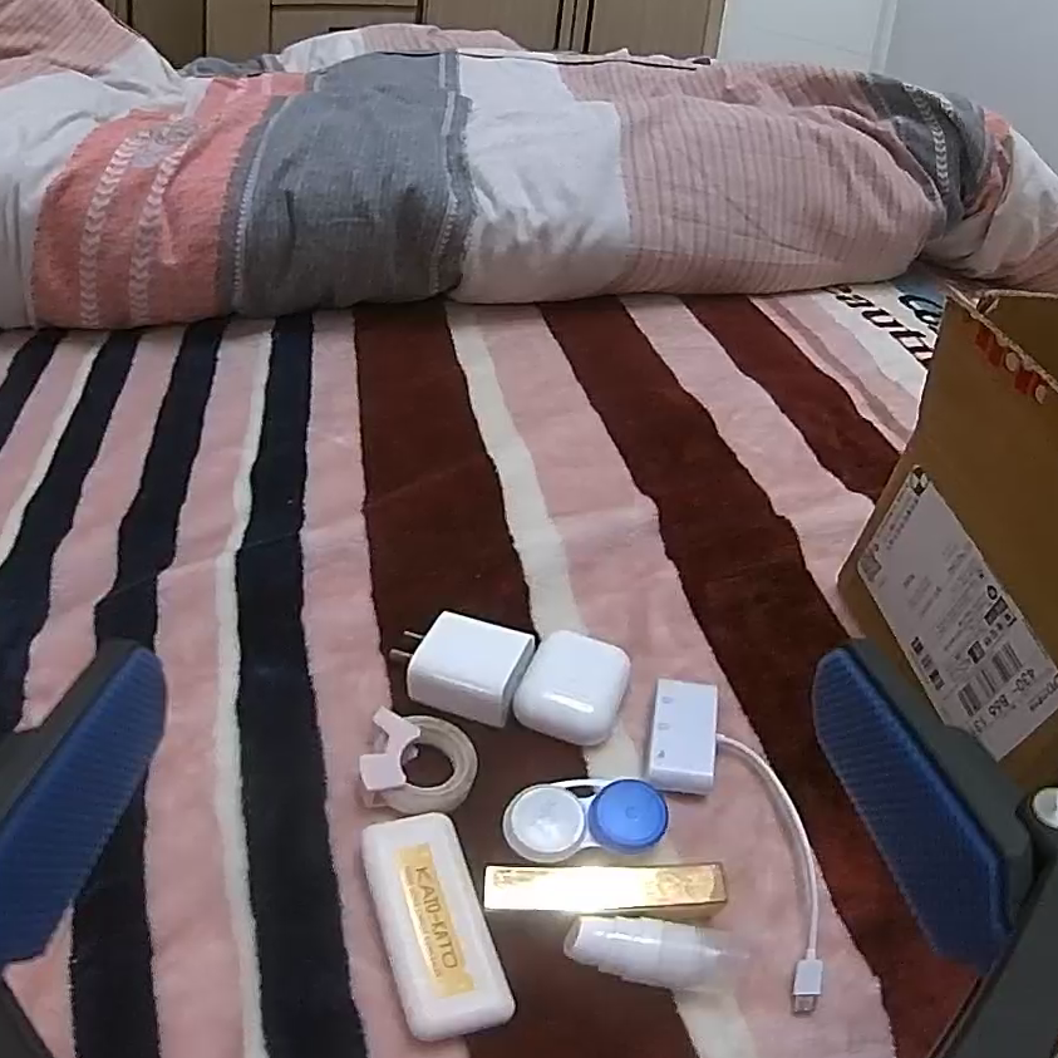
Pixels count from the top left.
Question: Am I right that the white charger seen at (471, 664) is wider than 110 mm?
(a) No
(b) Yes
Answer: a

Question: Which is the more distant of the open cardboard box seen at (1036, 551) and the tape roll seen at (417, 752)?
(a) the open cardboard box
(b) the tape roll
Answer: b

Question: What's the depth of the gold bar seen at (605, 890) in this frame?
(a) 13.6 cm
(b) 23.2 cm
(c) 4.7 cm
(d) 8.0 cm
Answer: b

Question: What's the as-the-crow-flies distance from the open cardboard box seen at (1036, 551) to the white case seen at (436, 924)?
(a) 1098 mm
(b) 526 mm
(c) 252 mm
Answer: c

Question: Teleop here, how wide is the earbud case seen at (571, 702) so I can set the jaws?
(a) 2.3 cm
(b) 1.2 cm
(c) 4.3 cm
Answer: c

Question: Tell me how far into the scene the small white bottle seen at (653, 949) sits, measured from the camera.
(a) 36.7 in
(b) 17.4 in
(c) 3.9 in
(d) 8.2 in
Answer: d

